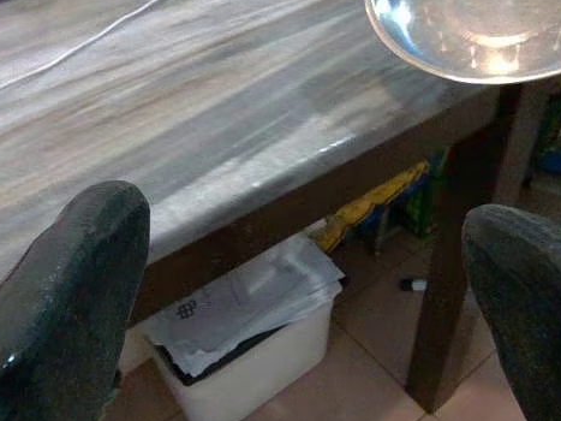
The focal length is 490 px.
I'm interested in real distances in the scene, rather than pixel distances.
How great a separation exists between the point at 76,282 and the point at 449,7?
0.308m

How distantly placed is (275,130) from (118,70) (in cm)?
16.1

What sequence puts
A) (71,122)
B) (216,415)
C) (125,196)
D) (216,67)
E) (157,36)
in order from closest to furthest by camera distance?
1. (125,196)
2. (71,122)
3. (216,67)
4. (157,36)
5. (216,415)

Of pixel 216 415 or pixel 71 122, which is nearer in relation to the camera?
pixel 71 122

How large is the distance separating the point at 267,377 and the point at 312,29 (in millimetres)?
627

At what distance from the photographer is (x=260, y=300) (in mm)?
780

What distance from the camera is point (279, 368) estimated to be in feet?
2.834

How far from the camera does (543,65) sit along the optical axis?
0.268 meters

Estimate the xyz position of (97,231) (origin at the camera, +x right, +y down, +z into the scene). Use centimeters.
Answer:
(-2.9, 0.3, 7.7)

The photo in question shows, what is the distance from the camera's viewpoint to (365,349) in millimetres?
986

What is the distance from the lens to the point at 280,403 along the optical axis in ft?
3.010

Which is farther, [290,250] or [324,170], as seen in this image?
[290,250]

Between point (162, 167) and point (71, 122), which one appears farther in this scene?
point (71, 122)

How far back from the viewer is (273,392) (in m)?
0.907

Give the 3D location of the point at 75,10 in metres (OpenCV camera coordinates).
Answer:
(-0.219, -0.214, 0.505)

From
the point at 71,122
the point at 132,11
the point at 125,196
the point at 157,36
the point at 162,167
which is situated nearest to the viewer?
the point at 125,196

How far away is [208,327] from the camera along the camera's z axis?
2.450 feet

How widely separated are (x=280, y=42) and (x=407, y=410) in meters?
0.744

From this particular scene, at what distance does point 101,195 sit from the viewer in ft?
0.288

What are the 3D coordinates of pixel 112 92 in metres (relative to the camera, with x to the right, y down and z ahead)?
(-0.121, -0.085, 0.345)

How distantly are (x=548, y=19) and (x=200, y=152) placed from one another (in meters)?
0.217

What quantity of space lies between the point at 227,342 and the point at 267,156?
0.519 m

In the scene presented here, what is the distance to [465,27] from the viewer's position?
0.986 feet
